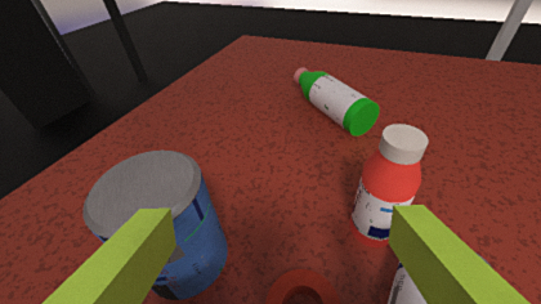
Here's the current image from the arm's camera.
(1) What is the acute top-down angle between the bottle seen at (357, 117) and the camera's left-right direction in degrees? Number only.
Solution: 62
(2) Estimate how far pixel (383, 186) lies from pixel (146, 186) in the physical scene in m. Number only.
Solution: 0.17
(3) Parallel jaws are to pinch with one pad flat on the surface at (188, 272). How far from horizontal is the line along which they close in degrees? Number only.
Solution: 0
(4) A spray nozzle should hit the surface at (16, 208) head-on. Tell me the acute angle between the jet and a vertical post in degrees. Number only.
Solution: 0
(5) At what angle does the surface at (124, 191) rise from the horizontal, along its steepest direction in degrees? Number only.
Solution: 0
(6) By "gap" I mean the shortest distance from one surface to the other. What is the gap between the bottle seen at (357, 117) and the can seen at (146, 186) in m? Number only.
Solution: 0.21
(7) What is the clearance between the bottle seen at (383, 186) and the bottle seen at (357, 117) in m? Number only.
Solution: 0.12
